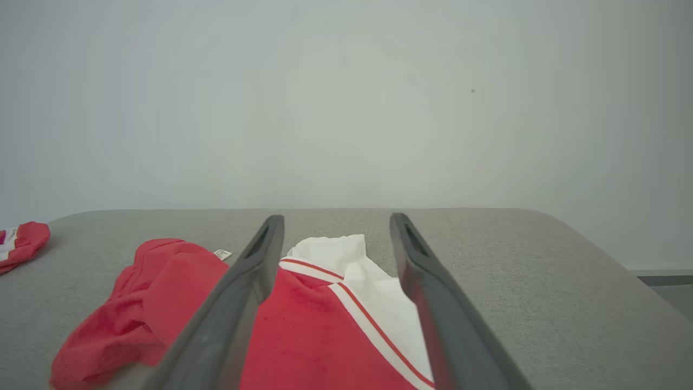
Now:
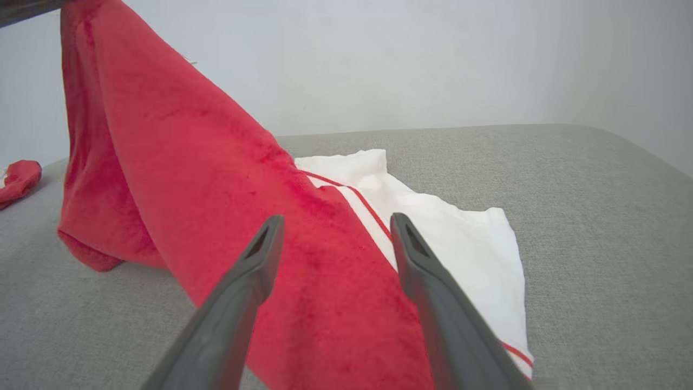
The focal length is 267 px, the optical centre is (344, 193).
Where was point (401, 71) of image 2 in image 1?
[382, 157]
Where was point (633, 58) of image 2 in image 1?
[570, 153]
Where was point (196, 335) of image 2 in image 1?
on the gripper
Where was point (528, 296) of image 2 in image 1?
hidden
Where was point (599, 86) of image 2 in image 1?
[545, 175]
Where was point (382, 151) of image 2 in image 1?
[361, 236]
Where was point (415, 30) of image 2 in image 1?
[393, 126]
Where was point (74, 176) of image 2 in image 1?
moved
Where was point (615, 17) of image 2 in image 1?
[552, 122]
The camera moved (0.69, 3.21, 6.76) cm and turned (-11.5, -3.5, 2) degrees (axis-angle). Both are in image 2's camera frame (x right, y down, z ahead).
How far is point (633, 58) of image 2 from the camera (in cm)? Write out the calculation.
Match in image 1: (570, 153)
Lens distortion: too large to triangulate
Depth ~ 47.8 cm
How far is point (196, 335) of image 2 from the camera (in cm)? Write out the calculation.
Match in image 1: it moves with the camera, so can't triangulate
Depth ~ 6.1 cm
